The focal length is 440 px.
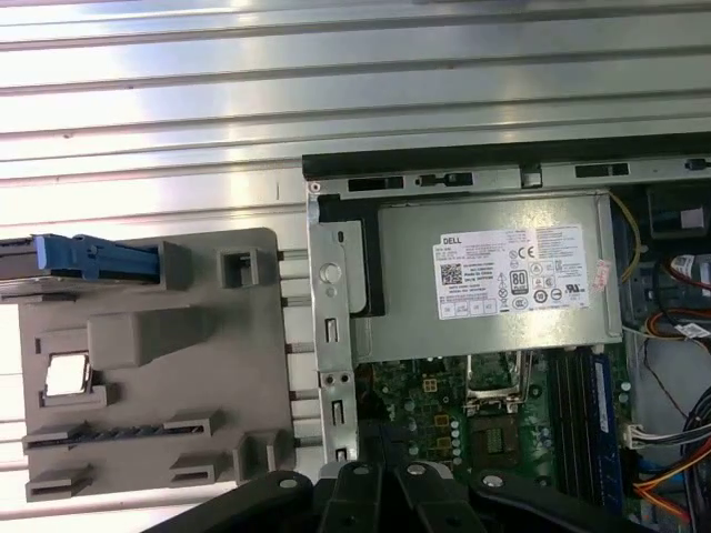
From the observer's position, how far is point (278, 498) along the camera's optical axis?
0.102m

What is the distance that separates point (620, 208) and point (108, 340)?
34.0 cm

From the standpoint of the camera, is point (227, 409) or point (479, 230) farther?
point (227, 409)

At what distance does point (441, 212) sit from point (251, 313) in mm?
207

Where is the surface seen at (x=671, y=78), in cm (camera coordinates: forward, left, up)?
(39.1, -28.5, 17.5)

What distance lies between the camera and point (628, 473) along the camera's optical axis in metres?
0.340

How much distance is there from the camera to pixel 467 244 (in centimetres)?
22.1

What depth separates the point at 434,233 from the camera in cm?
22.0

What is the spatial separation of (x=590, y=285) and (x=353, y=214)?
125 mm

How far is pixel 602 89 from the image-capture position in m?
0.389

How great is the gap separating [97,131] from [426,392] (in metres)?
0.357

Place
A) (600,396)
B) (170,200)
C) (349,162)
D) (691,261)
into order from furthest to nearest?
(170,200)
(600,396)
(691,261)
(349,162)

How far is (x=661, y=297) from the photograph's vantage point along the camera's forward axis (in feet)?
1.081

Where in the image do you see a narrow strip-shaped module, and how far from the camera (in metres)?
[101, 435], 0.350 metres

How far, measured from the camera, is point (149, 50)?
382 millimetres

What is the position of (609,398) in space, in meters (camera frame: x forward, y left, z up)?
(0.332, -0.195, -0.095)

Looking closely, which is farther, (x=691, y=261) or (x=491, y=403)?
(x=491, y=403)

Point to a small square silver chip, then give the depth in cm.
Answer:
(68, 375), 35.3 cm

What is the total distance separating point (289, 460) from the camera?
36.1cm
